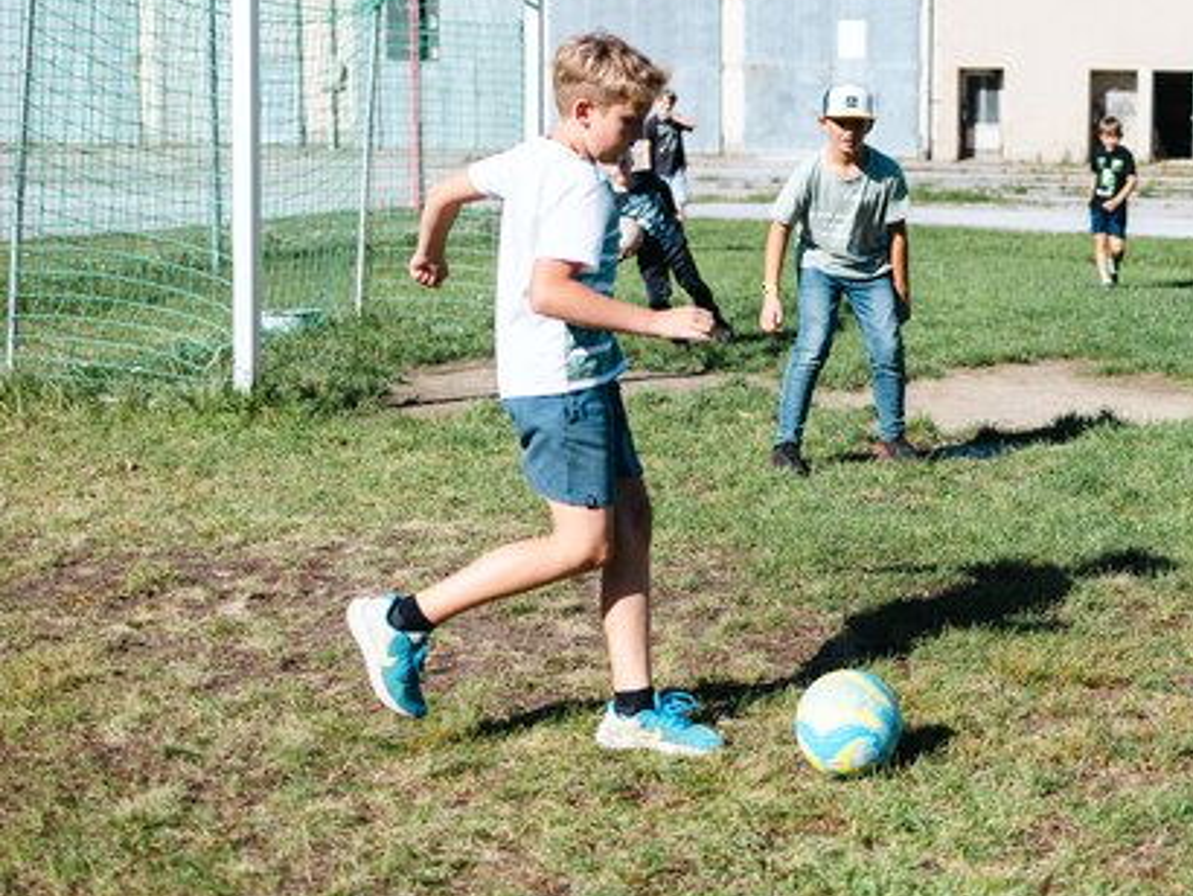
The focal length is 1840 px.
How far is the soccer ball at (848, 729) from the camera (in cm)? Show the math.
Edge pixels: (793, 723), (903, 723)
Real size ≈ 26.4 cm
Size in pixels = 903 - 793 = 110 px
Depth = focal length · real size / size in pixels = 1840 · 26.4 / 110 = 441.6 cm
